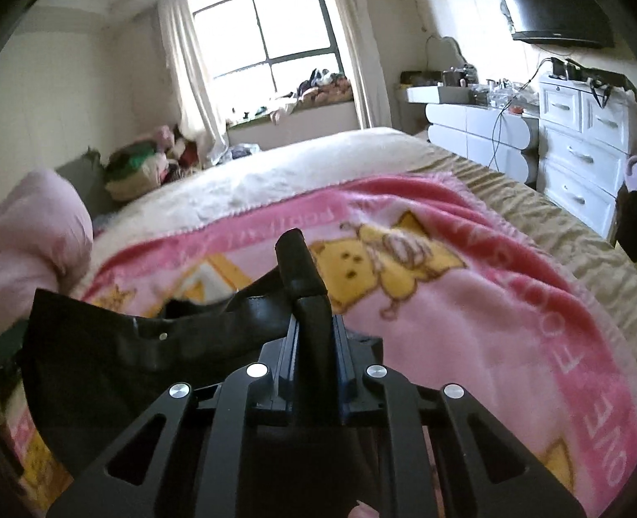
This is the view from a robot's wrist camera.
camera range to the spot at pixel (x=216, y=78) = 92.3 inches
the spot at pixel (x=439, y=251) distance from lens = 12.5 inches
line length the spot at pixel (x=496, y=103) to the spot at pixel (x=216, y=78) = 117.0 inches
depth reading for the spot at pixel (x=188, y=182) = 52.8 inches
far object the spot at pixel (x=199, y=122) vs the spot at pixel (x=496, y=103) = the spot at pixel (x=199, y=122)
nearest to cam (the spot at pixel (x=161, y=244)|the spot at pixel (x=272, y=240)) = the spot at pixel (x=272, y=240)
straight-line distance the spot at pixel (x=188, y=182) to the spot at pixel (x=161, y=244) = 36.6 inches
